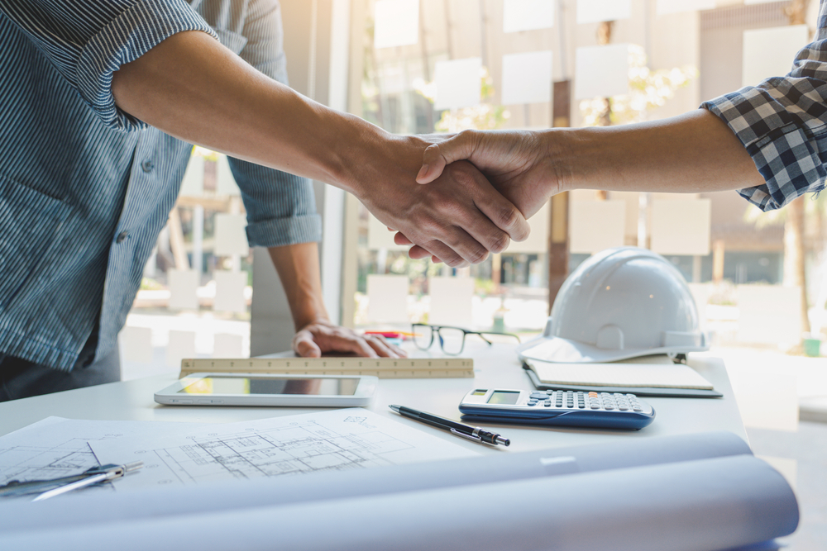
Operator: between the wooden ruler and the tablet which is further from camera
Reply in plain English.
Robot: That would be the wooden ruler.
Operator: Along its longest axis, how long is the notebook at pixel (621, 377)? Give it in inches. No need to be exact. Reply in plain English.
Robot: 7 inches end to end.
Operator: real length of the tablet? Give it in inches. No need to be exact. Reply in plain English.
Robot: That's around 8 inches.
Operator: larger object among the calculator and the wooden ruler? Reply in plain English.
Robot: Probably the wooden ruler.
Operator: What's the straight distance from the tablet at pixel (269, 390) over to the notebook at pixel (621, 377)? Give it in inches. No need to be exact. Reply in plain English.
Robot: ~14 inches
